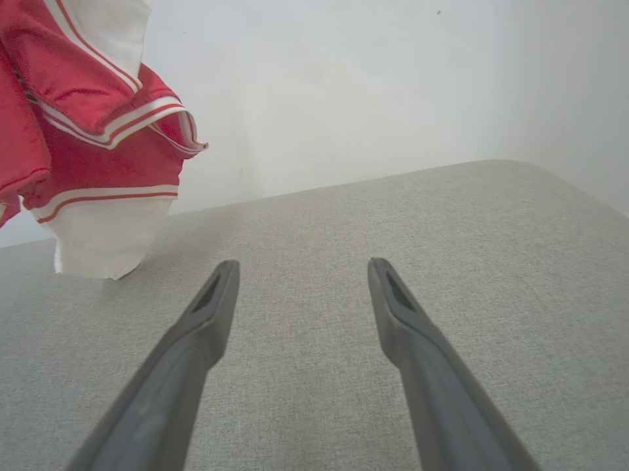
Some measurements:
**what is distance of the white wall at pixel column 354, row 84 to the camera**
Close to 586 millimeters.

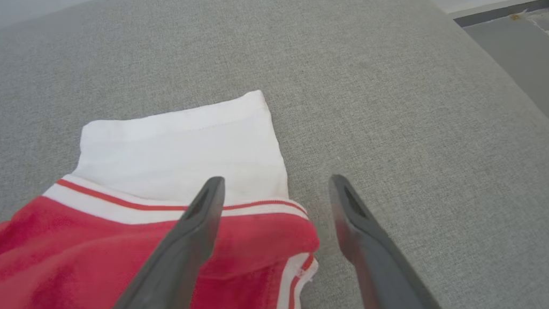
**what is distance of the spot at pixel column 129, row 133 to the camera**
Close to 195 millimeters.

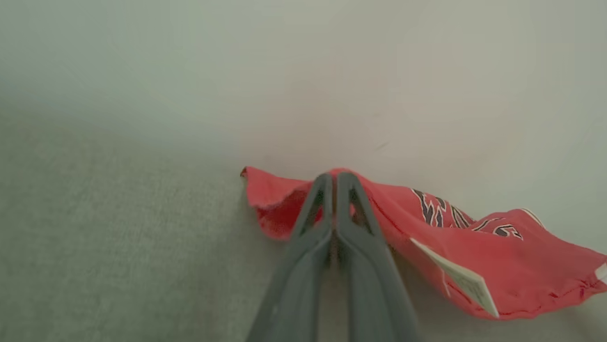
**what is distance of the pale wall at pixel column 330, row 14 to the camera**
Close to 331 millimeters.

